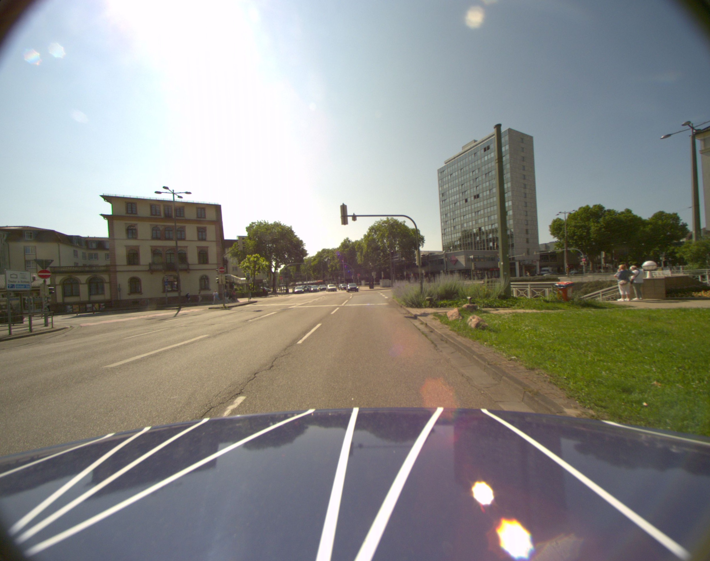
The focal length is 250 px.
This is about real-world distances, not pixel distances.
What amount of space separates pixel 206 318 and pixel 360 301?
1077cm

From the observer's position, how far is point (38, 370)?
5.86 meters

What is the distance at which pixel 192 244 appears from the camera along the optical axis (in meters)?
39.6

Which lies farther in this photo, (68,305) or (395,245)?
(395,245)

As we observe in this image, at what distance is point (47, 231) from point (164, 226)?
1530 inches

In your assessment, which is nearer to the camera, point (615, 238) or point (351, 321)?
point (351, 321)

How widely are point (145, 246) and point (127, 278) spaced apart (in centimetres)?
505

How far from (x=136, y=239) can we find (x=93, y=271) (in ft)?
22.2

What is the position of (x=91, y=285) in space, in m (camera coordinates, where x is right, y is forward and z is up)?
(-37.09, 34.87, -0.26)

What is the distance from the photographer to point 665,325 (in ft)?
16.8

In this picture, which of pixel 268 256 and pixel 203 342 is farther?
pixel 268 256

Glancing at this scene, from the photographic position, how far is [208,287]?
134 ft

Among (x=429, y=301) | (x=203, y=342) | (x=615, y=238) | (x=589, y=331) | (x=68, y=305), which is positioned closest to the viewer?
(x=589, y=331)

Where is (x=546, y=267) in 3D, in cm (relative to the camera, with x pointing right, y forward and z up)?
(5944, 7806, 485)

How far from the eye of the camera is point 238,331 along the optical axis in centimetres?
929

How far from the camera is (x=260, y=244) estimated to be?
61.0 metres

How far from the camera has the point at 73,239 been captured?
2237 inches

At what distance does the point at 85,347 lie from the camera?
28.3 ft

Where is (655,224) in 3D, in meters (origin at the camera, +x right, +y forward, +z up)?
(95.82, 79.77, 18.90)

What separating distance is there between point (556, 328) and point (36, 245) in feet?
275

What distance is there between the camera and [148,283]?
37001 millimetres

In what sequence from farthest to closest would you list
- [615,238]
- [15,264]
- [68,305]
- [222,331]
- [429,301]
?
[615,238]
[15,264]
[68,305]
[429,301]
[222,331]

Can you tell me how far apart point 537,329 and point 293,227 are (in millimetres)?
65229
